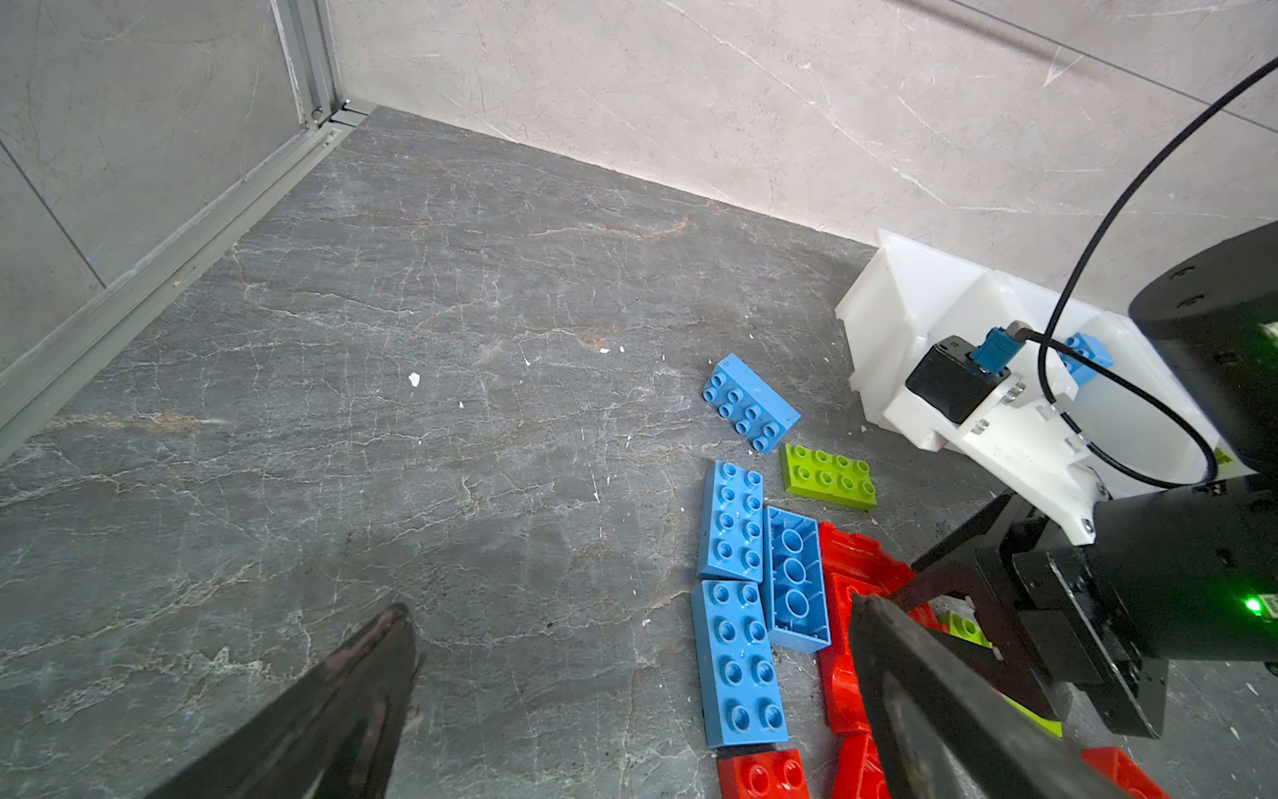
| the blue brick @ column 743, row 711 grip opening | 36 millimetres. |
| which nearer the blue brick @ column 743, row 711 or the lime green studded plastic brick @ column 819, row 475 | The blue brick. |
| the lime green studded plastic brick @ column 819, row 475 to the blue brick @ column 743, row 711 dist | 150 millimetres. |
